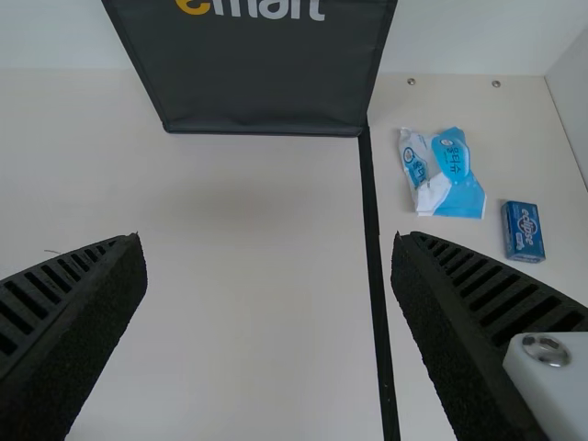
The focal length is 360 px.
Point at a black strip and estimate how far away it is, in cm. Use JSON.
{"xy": [390, 424], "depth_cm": 37.7}
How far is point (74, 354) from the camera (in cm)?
7.5
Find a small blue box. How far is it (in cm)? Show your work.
Pixel: (524, 239)
Edges: (519, 202), (526, 261)
Size in pixels = sqrt((526 - 519)^2 + (261 - 202)^2) = 59 px
Actual size: about 7.8 cm
Distance from the camera = focal length * actual size / size in pixels = 360 * 7.8 / 59 = 47.6 cm
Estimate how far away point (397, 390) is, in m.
0.39
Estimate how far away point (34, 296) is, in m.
0.08
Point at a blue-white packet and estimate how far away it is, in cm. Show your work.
Pixel: (446, 188)
Edges: (409, 182), (470, 165)
Size in pixels = sqrt((470 - 409)^2 + (182 - 165)^2) = 63 px
Actual size: about 7.9 cm
Distance from the camera = focal length * actual size / size in pixels = 360 * 7.9 / 63 = 45.1 cm
